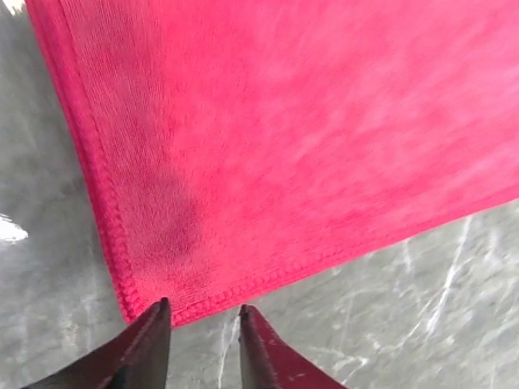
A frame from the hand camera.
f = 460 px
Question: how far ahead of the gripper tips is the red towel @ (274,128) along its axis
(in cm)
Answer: Approximately 7 cm

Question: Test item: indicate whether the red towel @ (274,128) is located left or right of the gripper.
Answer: Right

